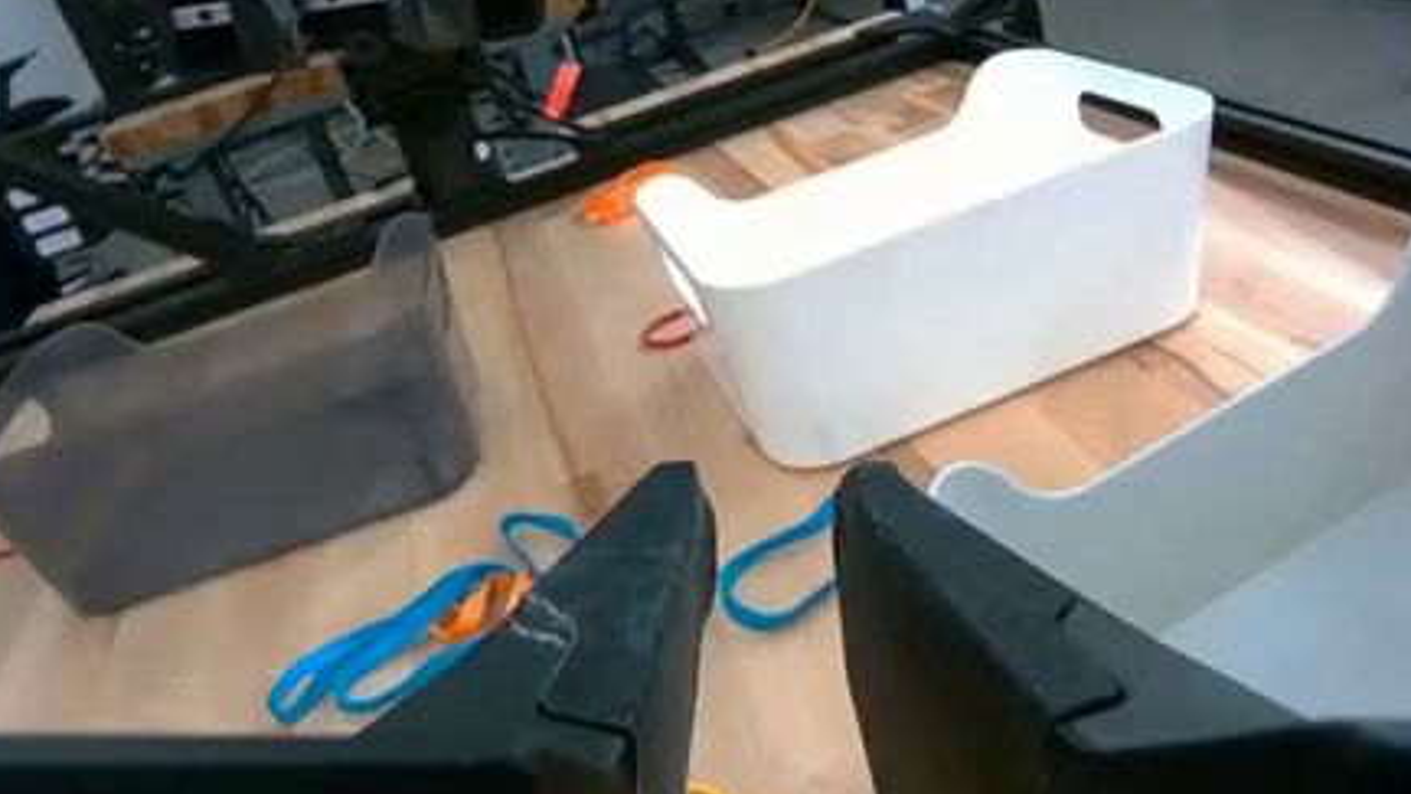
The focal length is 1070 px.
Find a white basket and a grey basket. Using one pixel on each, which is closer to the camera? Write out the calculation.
White basket: pixel (955, 266), depth ≈ 35.4 cm
Grey basket: pixel (243, 439), depth ≈ 40.0 cm
Comparison: 35.4 < 40.0
Closer to the camera: white basket
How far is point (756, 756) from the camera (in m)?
0.280
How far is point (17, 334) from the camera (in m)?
0.726
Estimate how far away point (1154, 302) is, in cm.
38.7
